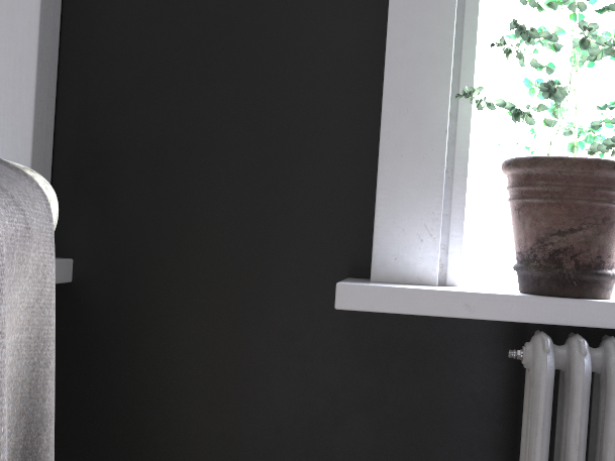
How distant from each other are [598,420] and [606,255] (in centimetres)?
41

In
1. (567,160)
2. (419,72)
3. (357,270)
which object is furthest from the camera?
(357,270)

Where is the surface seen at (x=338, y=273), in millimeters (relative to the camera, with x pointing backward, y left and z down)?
(-2516, -89, 122)

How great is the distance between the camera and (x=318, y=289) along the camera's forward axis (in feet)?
8.28

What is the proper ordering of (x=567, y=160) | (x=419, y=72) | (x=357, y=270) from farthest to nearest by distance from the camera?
(x=357, y=270) > (x=419, y=72) > (x=567, y=160)

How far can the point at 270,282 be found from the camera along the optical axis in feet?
8.34

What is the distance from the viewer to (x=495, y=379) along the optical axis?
2.46 m

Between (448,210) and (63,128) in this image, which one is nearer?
(448,210)

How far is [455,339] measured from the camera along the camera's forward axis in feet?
8.11

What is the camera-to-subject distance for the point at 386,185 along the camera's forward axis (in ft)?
7.76

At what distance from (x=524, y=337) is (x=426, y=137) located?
623mm

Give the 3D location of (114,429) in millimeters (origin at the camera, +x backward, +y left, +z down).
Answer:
(-2594, 547, 568)

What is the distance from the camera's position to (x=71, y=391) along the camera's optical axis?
8.57 feet

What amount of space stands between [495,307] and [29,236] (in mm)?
1136

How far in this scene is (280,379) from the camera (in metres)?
2.53

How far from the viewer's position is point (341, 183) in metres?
2.52

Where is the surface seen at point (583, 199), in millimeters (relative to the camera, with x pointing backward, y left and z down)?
(-2116, -665, -76)

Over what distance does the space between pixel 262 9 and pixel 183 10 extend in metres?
0.22

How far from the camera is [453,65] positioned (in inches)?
94.2

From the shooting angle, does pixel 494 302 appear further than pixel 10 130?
No

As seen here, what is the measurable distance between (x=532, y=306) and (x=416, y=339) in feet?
1.41

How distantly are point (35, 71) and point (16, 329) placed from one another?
117 cm

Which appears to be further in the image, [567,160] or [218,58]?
[218,58]
